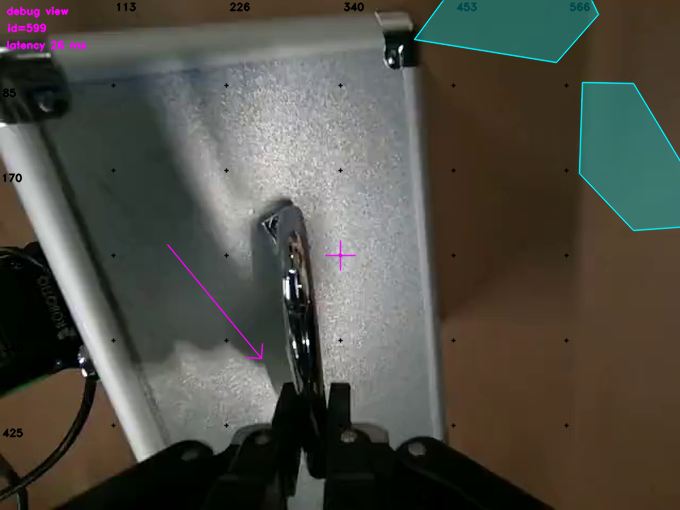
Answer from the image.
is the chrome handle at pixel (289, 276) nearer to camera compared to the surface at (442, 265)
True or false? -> True
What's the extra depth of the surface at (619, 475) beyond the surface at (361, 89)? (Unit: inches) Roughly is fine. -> 9 inches
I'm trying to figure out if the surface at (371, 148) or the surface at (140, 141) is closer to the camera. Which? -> The surface at (140, 141)
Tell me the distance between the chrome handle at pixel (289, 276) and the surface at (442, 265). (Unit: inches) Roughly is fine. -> 10 inches
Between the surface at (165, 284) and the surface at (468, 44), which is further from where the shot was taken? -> The surface at (468, 44)
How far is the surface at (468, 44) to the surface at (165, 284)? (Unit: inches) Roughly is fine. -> 10 inches
